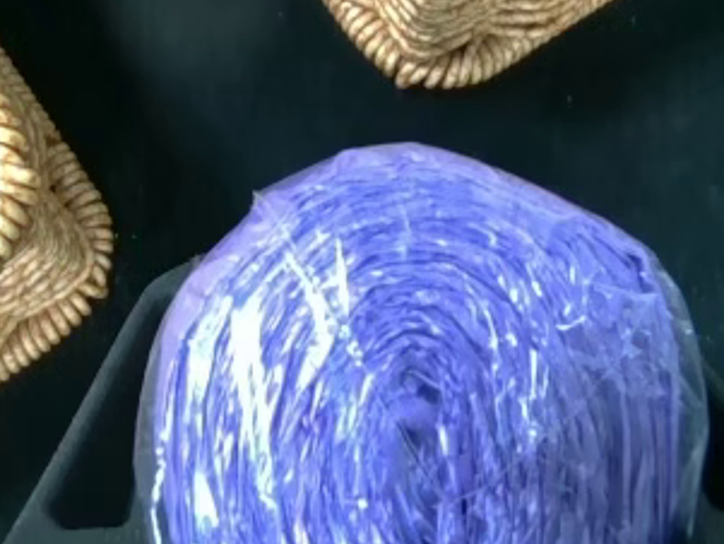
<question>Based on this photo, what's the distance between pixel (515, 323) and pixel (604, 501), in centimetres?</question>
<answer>1.8 centimeters</answer>
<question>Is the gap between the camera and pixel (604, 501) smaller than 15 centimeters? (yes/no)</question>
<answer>yes</answer>
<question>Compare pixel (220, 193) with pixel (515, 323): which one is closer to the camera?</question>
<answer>pixel (515, 323)</answer>
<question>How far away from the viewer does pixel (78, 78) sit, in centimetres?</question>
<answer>18.6 centimeters</answer>
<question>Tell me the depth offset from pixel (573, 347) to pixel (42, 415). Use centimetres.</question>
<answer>10.1 centimeters</answer>
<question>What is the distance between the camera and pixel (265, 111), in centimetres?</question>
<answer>18.8 centimeters</answer>
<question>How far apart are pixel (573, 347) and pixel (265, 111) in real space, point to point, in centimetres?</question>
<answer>13.1 centimeters</answer>
